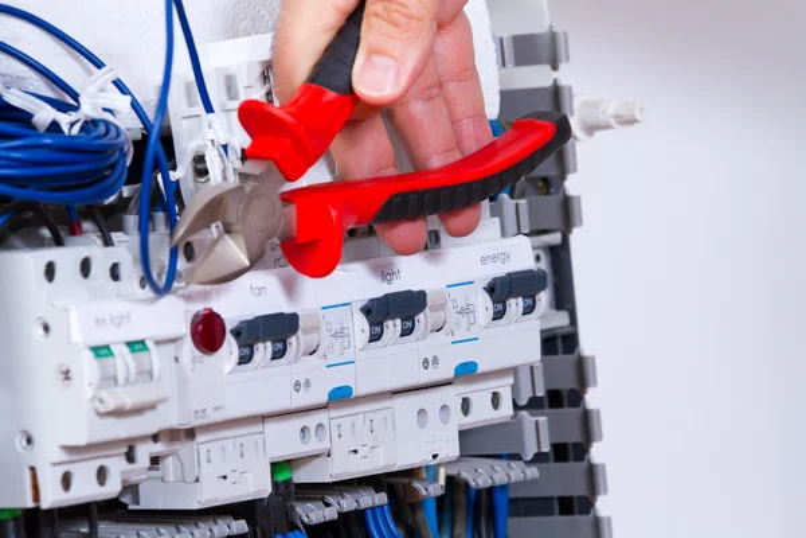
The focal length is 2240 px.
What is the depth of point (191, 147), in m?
0.880
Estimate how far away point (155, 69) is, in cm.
91.2
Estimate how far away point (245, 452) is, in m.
0.883
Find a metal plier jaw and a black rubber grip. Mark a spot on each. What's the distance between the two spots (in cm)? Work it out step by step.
Metal plier jaw: at (233, 223), depth ≈ 80.7 cm
Black rubber grip: at (477, 187), depth ≈ 92.0 cm
Difference across the image ≈ 9.4 cm
Depth difference = 92.0 − 80.7 = 11.3 cm
Straight-line distance = √(difference across the image² + depth difference²) = √(9.4² + 11.3²) = 14.7 cm
